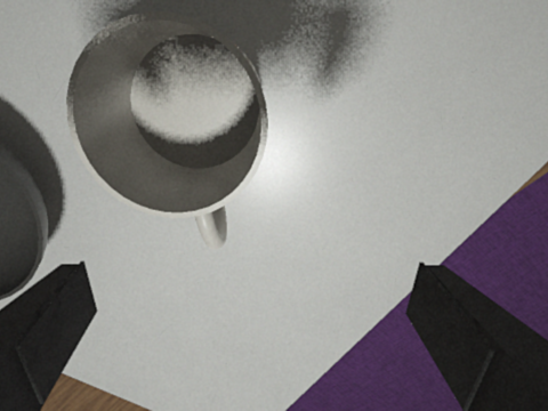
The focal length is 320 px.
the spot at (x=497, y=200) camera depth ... 25.7 cm
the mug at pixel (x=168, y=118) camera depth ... 21.3 cm
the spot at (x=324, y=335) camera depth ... 30.4 cm
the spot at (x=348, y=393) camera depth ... 126.3 cm
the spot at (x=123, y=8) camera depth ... 18.9 cm
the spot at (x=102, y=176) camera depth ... 15.2 cm
